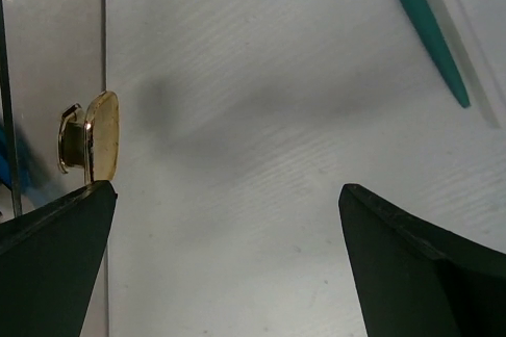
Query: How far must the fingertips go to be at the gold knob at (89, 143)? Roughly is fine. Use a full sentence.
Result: Measured at the fingertips, my distance to the gold knob at (89, 143) is 5 cm.
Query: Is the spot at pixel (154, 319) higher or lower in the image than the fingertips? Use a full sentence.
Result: In the image, the spot at pixel (154, 319) appears lower than the fingertips.
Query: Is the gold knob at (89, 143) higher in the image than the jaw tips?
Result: Yes.
